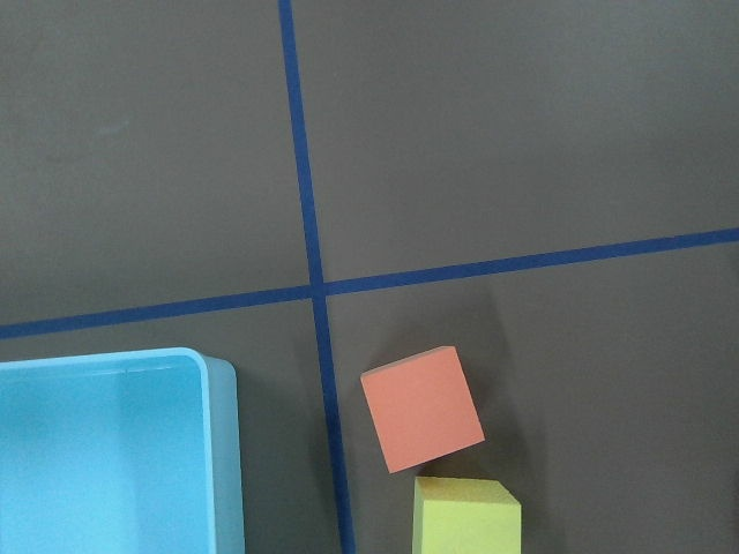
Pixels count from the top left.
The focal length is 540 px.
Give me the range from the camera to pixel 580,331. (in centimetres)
40.0 centimetres from the camera.
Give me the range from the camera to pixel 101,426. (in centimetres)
38.9 centimetres from the camera.
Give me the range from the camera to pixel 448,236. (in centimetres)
40.7 centimetres from the camera.
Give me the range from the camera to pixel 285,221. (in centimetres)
40.8 centimetres from the camera.
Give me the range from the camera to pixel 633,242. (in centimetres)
40.7 centimetres from the camera.
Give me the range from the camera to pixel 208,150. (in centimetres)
41.3 centimetres from the camera.
